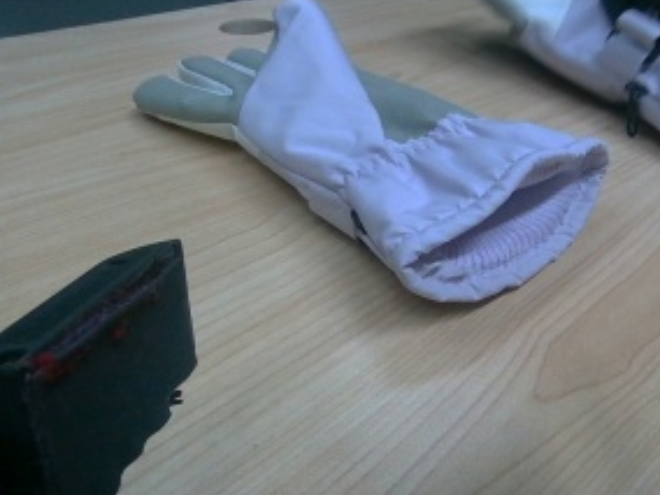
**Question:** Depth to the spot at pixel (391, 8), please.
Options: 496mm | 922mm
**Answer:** 496mm

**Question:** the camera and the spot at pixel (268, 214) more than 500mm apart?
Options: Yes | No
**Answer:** No

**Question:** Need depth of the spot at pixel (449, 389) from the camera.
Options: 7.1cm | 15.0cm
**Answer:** 15.0cm

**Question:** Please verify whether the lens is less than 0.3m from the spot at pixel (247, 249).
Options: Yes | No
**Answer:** Yes

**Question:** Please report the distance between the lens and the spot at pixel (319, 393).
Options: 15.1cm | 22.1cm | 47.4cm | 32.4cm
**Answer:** 15.1cm

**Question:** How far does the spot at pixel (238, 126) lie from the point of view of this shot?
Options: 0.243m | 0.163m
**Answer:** 0.243m

